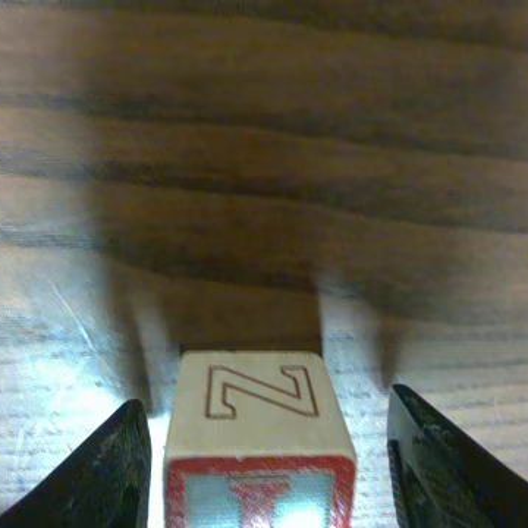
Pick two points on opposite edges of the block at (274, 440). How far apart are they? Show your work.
Real span ≈ 2.9 cm
Edges: (167, 440), (349, 440)
Apparent span = 349 - 167 = 182 px
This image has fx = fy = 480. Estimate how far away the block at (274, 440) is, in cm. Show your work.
Distance from the camera = focal length * real span / apparent span = 480 * 2.9 / 182 = 7.6 cm
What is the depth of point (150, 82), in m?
0.081
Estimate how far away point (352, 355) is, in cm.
10.0
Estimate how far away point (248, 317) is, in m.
0.096
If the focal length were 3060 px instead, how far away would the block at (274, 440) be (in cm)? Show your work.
Distance from the camera = focal length * real span / apparent span = 3060 * 2.9 / 182 = 48.8 cm
